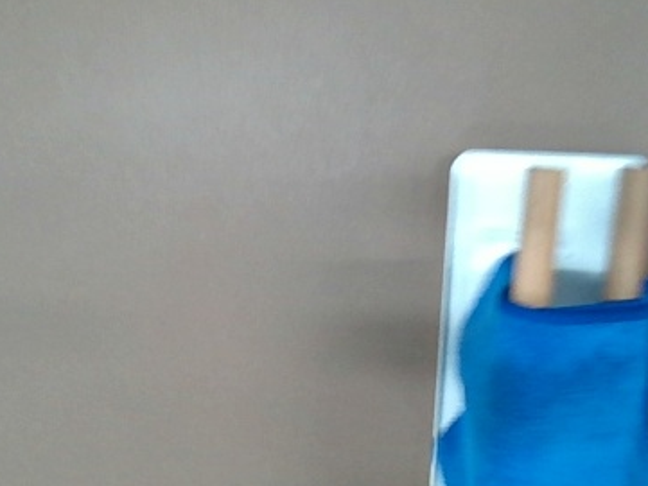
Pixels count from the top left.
the depth at the spot at pixel (329, 81)? [cm] Tell me briefly. 41.9cm.
Find the towel. Give the pixel, then the depth in cm. Answer none if you can't see it. (568, 415), 29.0cm
how far away is the spot at pixel (124, 158) from the spot at pixel (58, 33)
[cm] Tell me briefly. They're about 8.9cm apart.
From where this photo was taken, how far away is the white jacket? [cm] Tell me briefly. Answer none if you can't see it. none
